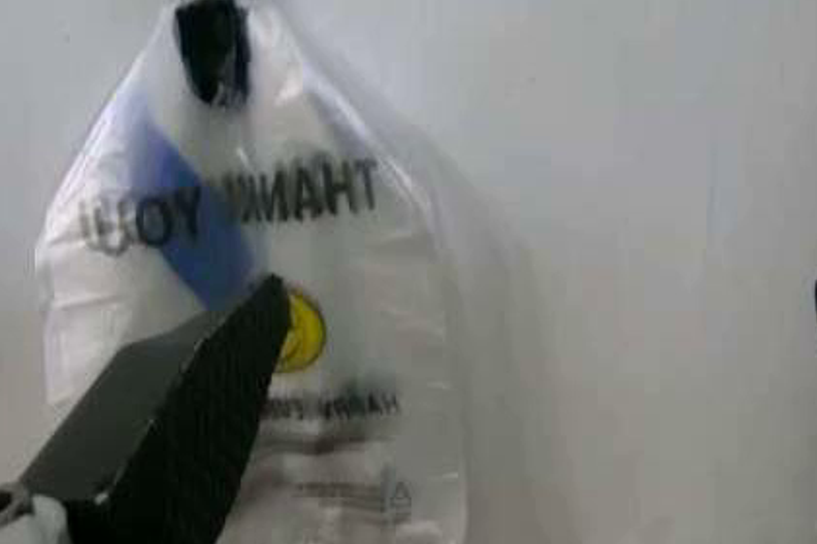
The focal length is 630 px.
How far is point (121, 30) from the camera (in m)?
0.490
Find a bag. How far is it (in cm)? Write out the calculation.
Pixel: (224, 171)
Edges: (37, 251), (435, 214)
Size in pixels = √((435 − 37)² + (251 − 214)²) = 400 px
Real size ≈ 30.0 cm
Distance from the camera = focal length × real size ÷ size in pixels = 630 × 30.0 ÷ 400 = 47.2 cm
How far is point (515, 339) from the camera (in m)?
0.549
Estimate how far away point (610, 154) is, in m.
0.518
